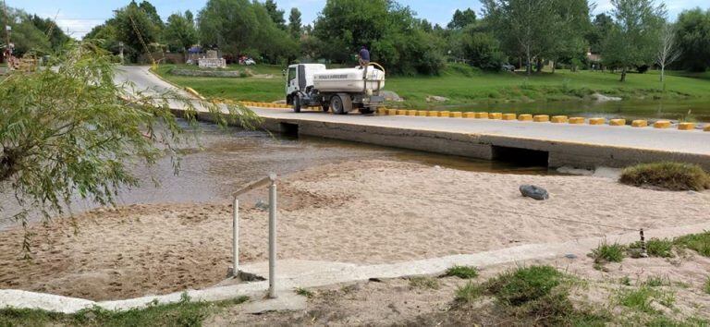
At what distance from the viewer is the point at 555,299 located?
4352 mm

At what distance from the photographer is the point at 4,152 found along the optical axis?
4.79 meters

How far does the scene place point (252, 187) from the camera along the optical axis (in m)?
5.02

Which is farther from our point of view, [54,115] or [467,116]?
[467,116]

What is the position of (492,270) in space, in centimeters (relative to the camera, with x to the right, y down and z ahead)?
(120, 94, 561)

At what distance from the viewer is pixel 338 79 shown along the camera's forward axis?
82.4 feet

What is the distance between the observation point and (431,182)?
40.3 feet

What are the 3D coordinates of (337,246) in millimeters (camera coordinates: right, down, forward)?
(-205, 994, 7680)

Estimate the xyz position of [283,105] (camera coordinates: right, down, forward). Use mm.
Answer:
(-3685, -2972, 32875)

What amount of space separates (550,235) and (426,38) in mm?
60743

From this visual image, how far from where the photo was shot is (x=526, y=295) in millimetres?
4496

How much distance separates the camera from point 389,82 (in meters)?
53.8

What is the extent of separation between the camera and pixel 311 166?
16.1 m

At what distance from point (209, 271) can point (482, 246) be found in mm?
3135

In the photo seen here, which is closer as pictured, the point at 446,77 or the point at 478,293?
the point at 478,293

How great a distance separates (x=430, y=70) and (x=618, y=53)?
21.9 m

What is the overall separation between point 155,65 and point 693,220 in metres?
6.90

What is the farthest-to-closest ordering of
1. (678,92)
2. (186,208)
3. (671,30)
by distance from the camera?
(671,30)
(678,92)
(186,208)

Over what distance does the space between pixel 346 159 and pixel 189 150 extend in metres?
5.08

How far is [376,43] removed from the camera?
62.0m

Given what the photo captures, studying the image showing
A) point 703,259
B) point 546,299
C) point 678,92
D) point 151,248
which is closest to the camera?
point 546,299

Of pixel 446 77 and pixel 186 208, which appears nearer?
pixel 186 208

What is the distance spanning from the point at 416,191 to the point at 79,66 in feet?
24.2
